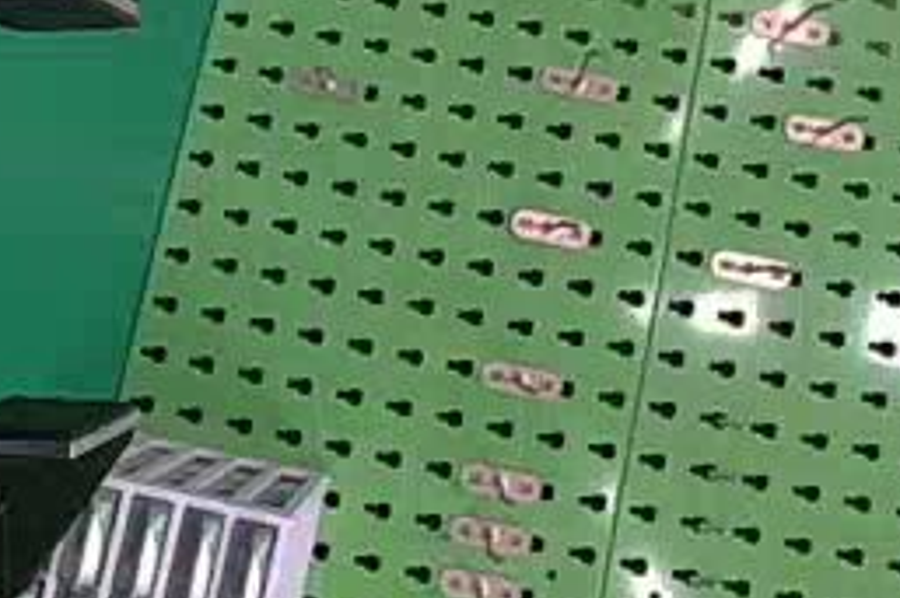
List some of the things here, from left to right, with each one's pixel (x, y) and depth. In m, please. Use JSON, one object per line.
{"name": "metal pegboard hook", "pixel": [320, 82], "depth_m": 0.765}
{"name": "metal pegboard hook", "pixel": [509, 487], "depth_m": 0.718}
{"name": "metal pegboard hook", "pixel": [779, 29], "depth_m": 0.759}

